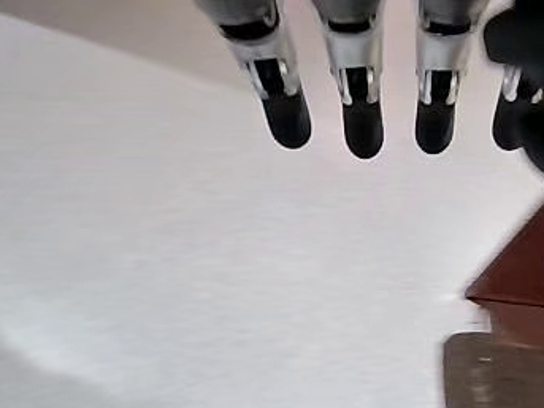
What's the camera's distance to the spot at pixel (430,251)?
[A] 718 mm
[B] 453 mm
[A]
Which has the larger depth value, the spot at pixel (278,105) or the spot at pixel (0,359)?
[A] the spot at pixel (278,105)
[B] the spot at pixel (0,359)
[B]
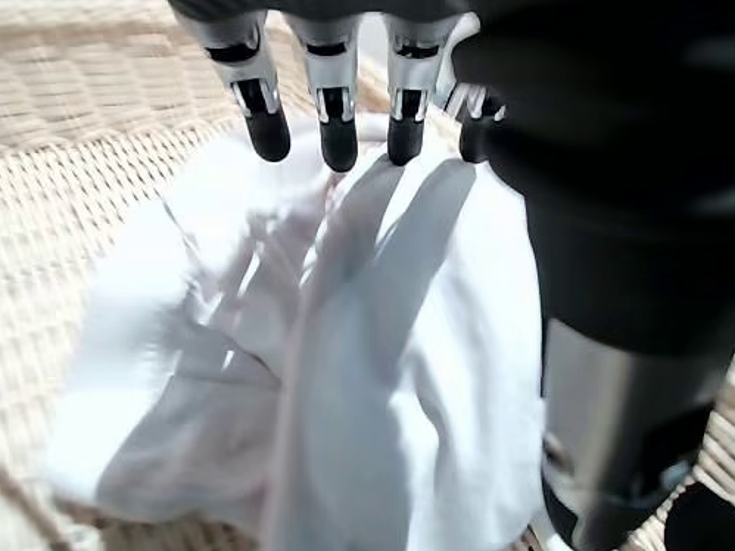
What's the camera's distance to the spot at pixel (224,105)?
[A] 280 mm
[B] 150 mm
[A]
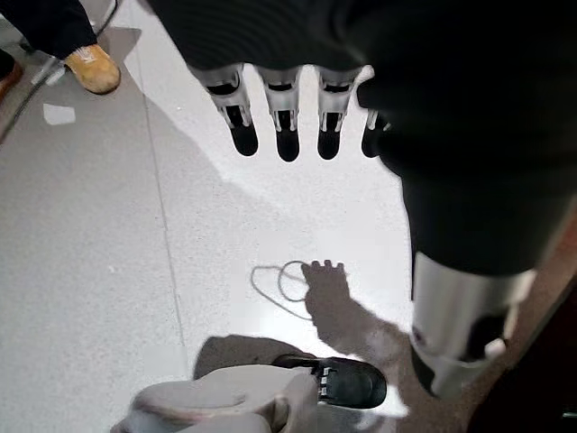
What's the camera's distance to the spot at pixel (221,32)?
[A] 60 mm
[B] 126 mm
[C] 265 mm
[A]
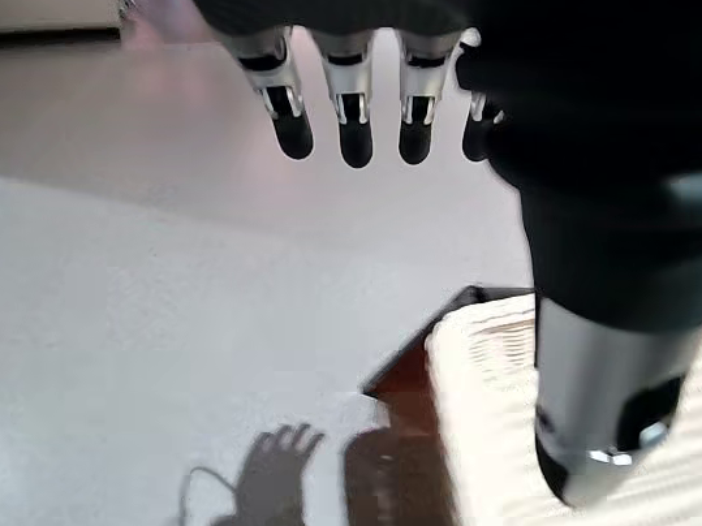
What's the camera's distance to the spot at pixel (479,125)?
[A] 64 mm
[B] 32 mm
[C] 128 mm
[C]
